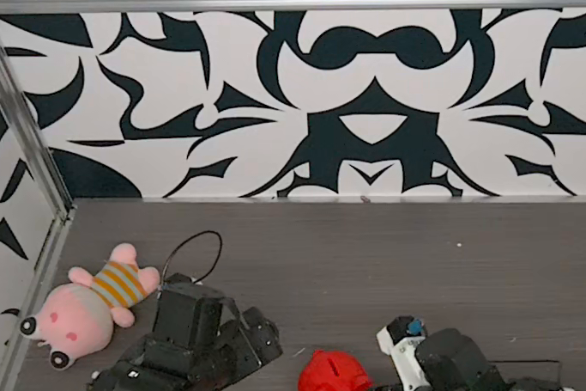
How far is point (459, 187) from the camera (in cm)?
125.6
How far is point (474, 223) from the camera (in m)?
1.241
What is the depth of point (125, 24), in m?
0.995
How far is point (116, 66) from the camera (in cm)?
105.7
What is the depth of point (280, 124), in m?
1.147
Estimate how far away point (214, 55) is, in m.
1.047
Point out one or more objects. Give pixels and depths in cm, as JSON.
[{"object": "pink plush pig toy", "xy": [75, 319], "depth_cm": 96.8}]
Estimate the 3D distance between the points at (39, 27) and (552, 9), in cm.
78.1
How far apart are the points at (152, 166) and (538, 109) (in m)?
0.702
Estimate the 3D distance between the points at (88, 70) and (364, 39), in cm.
45.0
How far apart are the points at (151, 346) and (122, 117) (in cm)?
62.7
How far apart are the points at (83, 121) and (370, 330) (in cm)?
65.7
